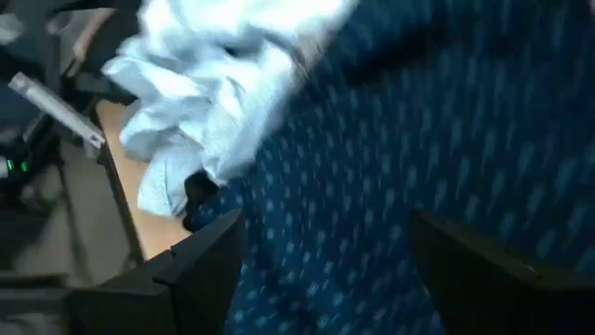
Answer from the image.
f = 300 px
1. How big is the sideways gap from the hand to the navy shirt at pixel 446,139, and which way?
0.069 m to the right
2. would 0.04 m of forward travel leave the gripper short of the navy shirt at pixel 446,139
Yes
